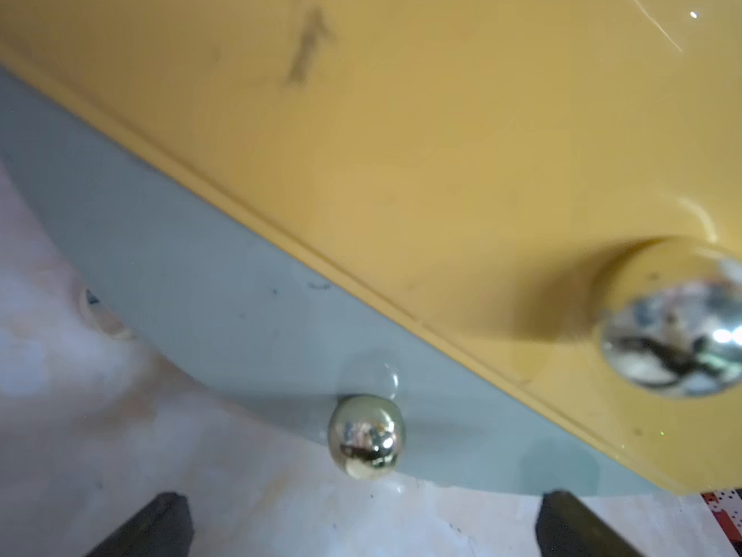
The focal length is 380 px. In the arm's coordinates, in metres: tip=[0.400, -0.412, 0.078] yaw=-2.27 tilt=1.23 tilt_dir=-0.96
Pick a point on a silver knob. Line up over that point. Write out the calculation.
Silver knob: at (685, 306)
Spot straight below the gripper: (258, 547)
Offset right in the image: about -0.002 m
Offset up in the image: about 0.012 m
Image right, in the arm's axes = (cos(yaw), sin(yaw)) = (cos(-2.27), sin(-2.27)) = (-0.644, -0.765)
Image up, in the arm's axes = (-sin(yaw), cos(yaw)) = (0.765, -0.644)
Move = offset right * image right + offset up * image up = -0.002 * (-0.644, -0.765) + 0.012 * (0.765, -0.644) = (0.010, -0.006) m
Target = tip + move = (0.400, -0.412) + (0.010, -0.006) = (0.410, -0.418) m
Length of the move = sqrt(0.010^2 + (-0.006)^2) = 0.012 m
Lined up to begin with (within 0.02 m)? 0.012 < 0.02, so yes
